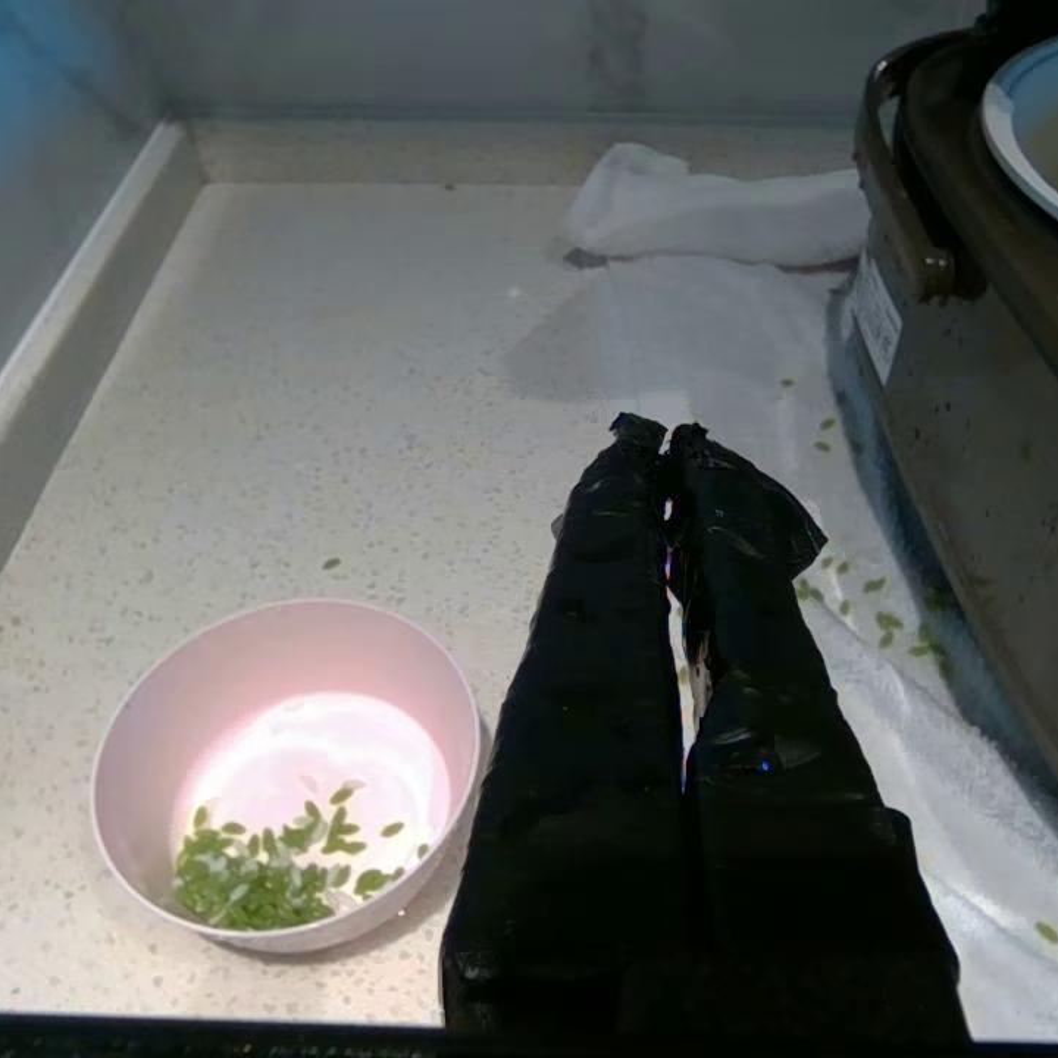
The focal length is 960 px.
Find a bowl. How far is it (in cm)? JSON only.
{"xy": [304, 707], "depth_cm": 35.3}
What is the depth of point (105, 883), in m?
0.312
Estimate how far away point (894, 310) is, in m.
0.371
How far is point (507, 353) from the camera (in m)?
0.508
